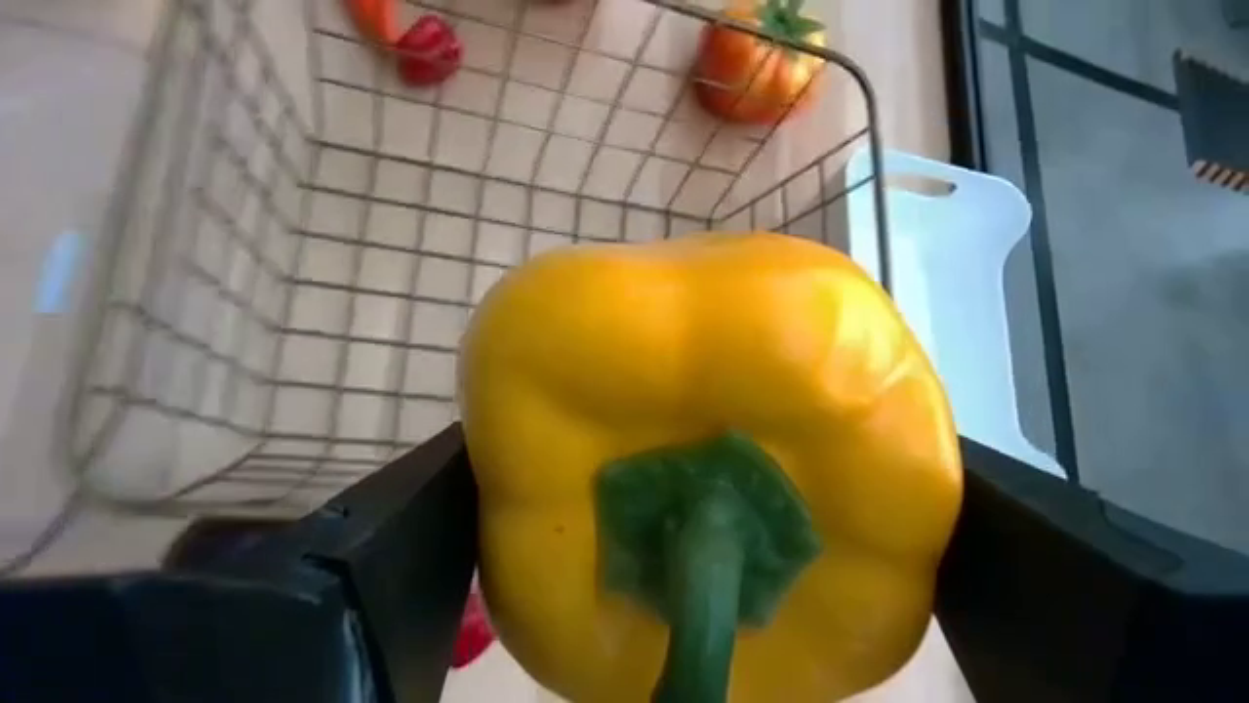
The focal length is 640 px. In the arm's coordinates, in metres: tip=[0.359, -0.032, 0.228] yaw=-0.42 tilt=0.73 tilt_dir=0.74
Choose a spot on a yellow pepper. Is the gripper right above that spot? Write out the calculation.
Yellow pepper: pixel (709, 426)
Going straight down, the gripper lands at: (687, 462)
Error right in the picture ≈ -0.010 m (measured parallel to the ground, though from here the point appears right of the landing spot)
Error up in the picture ≈ 0.000 m
Picture right, in the arm's axes = (cos(yaw), sin(yaw)) = (cos(-0.42), sin(-0.42)) = (0.913, -0.408)
Picture up, in the arm's axes = (-sin(yaw), cos(yaw)) = (0.408, 0.913)
Move = error right · picture right + error up · picture up = -0.010 · (0.913, -0.408) + 0.000 · (0.408, 0.913) = (-0.009, 0.004) m
Target = tip + move = (0.359, -0.032) + (-0.009, 0.004) = (0.350, -0.028) m
Distance to move = √((-0.009)² + 0.004²) = 0.010 m
Lined up (within 0.02 m)? 0.010 < 0.02, so yes
